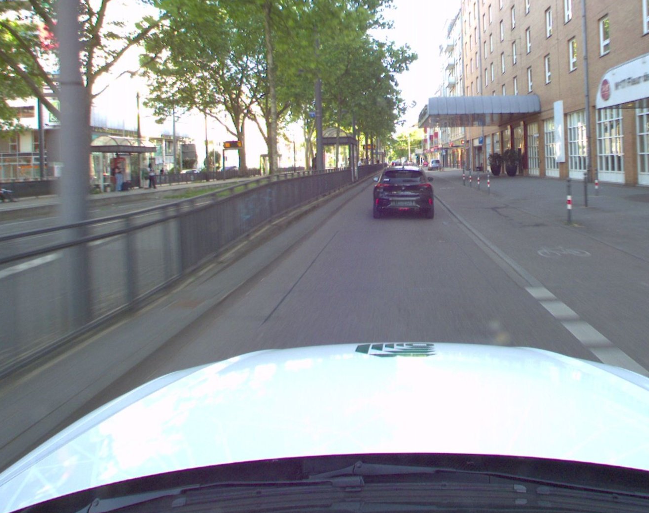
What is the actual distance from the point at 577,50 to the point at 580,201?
13.0 meters

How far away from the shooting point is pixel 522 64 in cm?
3208

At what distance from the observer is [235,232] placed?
7.73m

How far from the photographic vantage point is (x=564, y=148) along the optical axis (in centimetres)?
2531

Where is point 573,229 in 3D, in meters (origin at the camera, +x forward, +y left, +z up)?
(9.49, -5.17, 0.52)

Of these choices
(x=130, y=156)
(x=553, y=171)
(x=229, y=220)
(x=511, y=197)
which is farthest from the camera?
(x=130, y=156)

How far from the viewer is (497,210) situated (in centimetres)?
1352

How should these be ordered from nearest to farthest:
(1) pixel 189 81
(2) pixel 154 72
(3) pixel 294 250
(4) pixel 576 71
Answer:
1. (3) pixel 294 250
2. (4) pixel 576 71
3. (2) pixel 154 72
4. (1) pixel 189 81

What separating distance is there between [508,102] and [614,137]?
421 inches

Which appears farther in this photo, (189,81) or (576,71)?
(189,81)

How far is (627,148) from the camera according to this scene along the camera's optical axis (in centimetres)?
1838

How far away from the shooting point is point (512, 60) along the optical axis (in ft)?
114

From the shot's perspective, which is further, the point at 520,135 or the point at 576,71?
the point at 520,135

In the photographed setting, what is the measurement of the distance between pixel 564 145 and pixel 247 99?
36.8 metres

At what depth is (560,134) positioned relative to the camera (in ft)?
83.1

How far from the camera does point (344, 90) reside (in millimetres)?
21730

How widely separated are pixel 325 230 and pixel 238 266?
4.44m

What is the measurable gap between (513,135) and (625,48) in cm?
1936

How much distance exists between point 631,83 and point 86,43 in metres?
14.1

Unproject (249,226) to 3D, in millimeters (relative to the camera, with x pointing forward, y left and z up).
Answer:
(8374, 1227, 530)

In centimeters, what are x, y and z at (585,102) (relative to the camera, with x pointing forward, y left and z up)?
(2177, -1314, 746)

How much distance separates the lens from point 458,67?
61.9m

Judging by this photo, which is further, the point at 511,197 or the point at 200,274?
the point at 511,197
